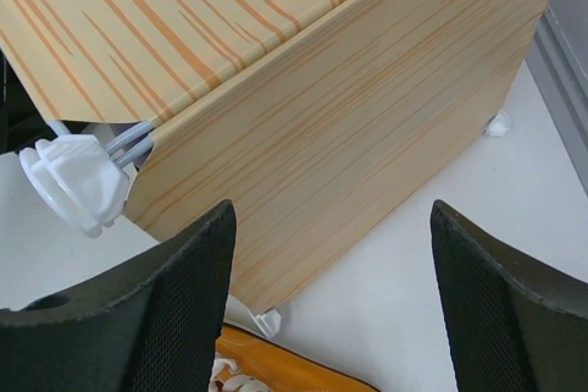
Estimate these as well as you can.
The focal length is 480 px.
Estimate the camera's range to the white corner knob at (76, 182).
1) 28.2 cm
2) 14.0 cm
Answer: 2
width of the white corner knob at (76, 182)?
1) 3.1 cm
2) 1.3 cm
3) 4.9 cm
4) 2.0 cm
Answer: 1
